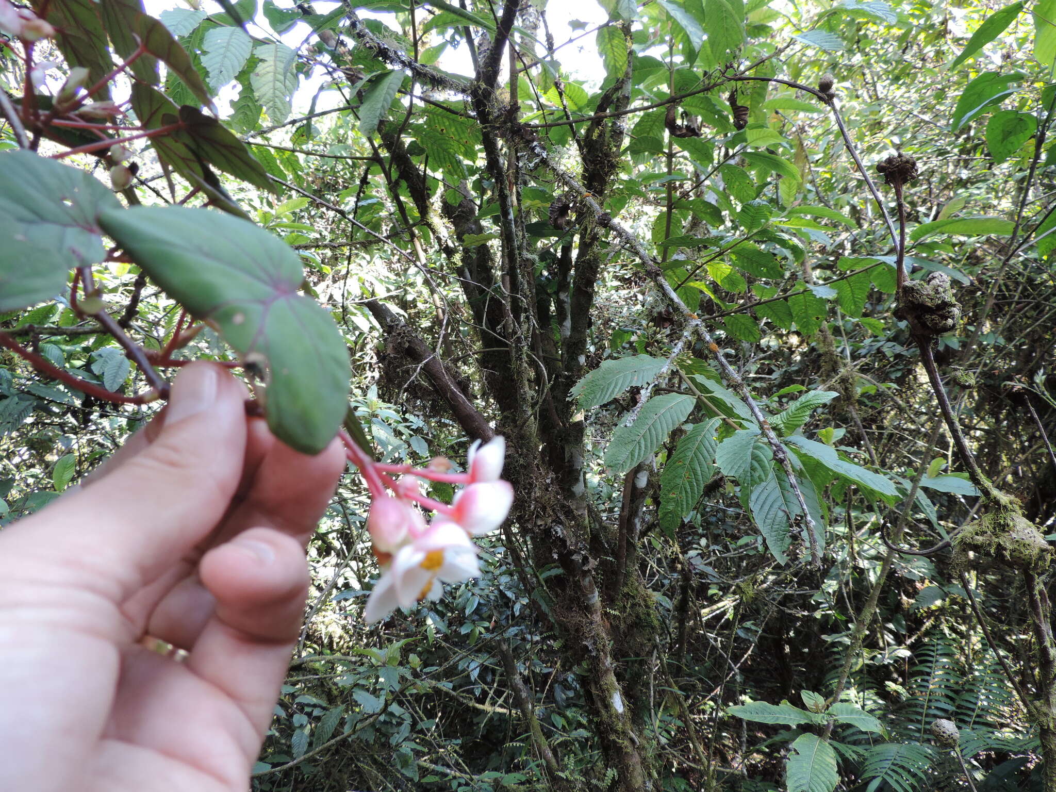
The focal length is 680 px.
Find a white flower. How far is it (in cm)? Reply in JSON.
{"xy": [424, 569], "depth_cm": 19.5}
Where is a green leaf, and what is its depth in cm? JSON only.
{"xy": [247, 310], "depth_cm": 14.4}
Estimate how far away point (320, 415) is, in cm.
14.4
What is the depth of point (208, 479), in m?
0.193
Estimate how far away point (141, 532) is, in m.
0.182
